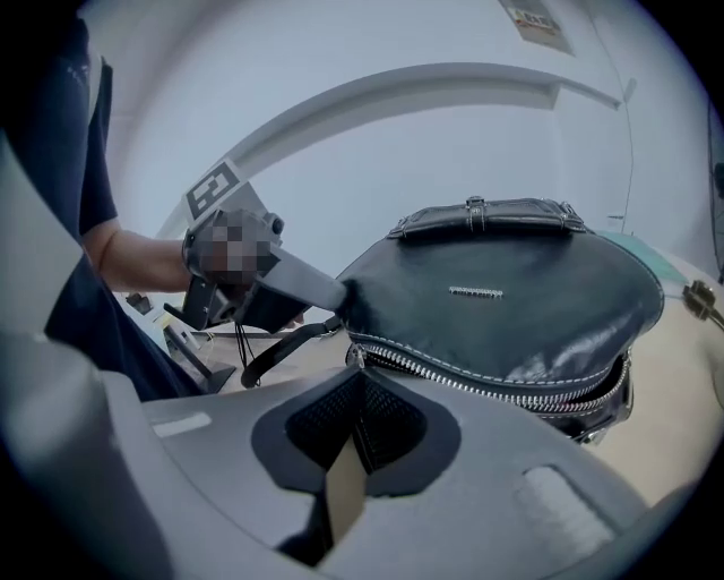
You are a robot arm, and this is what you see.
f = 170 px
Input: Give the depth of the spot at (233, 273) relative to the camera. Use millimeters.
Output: 115 millimeters
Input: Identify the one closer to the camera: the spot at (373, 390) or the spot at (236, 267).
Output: the spot at (373, 390)
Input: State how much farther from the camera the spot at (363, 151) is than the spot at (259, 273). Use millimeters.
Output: 588 millimeters
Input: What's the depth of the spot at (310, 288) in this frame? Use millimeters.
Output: 131 millimeters
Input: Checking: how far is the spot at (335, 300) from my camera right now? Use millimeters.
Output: 141 millimeters
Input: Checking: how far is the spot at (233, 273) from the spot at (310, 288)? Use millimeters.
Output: 63 millimeters
